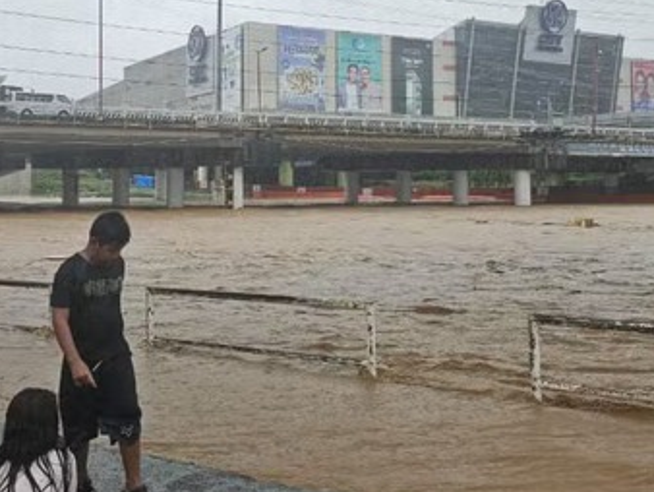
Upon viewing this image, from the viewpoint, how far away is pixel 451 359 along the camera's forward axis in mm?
12161

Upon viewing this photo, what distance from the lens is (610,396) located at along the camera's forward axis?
9030 millimetres

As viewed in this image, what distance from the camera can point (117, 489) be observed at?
585cm

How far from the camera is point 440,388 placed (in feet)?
33.5

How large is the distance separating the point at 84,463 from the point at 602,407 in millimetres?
5560

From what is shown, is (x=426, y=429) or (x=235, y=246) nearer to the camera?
(x=426, y=429)

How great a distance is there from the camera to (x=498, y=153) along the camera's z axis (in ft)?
256

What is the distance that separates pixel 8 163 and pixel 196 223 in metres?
24.3

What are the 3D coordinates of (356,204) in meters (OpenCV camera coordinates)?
(2.47, -3.59, 80.37)

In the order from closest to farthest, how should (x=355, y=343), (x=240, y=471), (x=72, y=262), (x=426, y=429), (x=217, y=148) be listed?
1. (x=72, y=262)
2. (x=240, y=471)
3. (x=426, y=429)
4. (x=355, y=343)
5. (x=217, y=148)

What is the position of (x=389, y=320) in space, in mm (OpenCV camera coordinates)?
(1026, 1229, 16075)

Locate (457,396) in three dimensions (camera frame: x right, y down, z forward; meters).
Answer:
(1.30, 1.51, 9.90)

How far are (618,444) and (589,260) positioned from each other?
22.0m

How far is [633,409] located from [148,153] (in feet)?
200

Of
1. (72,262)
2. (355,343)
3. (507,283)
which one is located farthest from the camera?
(507,283)

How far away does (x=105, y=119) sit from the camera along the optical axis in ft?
199

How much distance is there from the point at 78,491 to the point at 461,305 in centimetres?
1347

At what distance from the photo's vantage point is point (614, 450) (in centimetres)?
793

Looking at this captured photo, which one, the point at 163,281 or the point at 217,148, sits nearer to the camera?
the point at 163,281

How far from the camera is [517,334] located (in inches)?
575

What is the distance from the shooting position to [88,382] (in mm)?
5097

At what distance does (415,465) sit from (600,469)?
4.49ft
